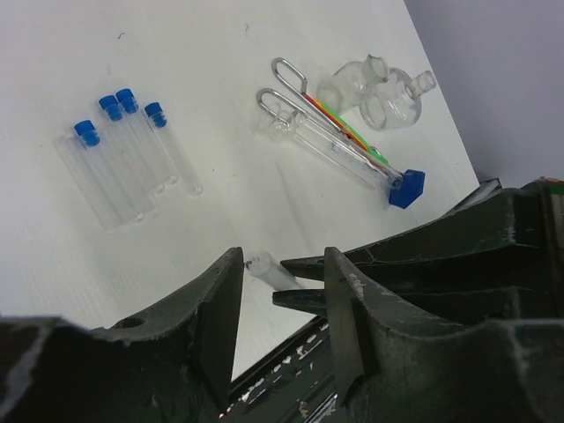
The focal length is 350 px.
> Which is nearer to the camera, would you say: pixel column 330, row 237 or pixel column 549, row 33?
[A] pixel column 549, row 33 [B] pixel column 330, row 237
[B] pixel column 330, row 237
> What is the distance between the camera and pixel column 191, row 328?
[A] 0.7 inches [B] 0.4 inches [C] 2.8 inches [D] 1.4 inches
[C] 2.8 inches
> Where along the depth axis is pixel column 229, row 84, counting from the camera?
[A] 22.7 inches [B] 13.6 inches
[B] 13.6 inches
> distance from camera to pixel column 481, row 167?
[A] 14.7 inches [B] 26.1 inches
[B] 26.1 inches
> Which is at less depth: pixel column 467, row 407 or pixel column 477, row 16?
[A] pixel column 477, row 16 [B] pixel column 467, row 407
[B] pixel column 467, row 407
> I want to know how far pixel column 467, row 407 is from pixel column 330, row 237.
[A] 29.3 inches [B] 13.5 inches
[B] 13.5 inches
